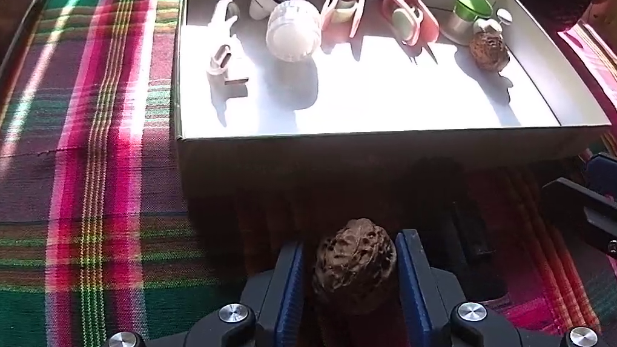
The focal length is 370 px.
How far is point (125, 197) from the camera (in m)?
0.12
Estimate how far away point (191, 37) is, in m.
0.17
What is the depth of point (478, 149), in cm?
15.9
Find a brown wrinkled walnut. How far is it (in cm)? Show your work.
Pixel: (355, 260)
Edges: (350, 314), (358, 218)
Span in the image = sqrt((358 - 350)**2 + (314 - 218)**2) = 96 px
Actual span ~ 3.0 cm
Distance = focal length * actual span / span in the image = 370 * 3.0 / 96 = 11.6 cm
